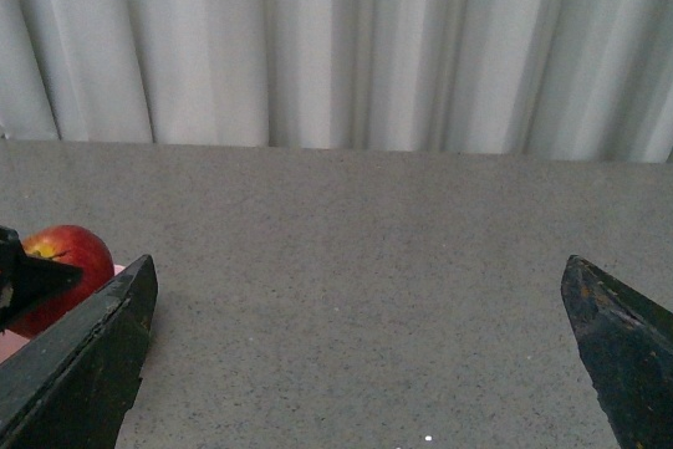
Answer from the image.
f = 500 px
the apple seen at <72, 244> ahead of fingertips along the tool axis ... 0.209 m
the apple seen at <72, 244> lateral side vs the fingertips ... left
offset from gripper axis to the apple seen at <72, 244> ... left 0.185 m and down 0.171 m
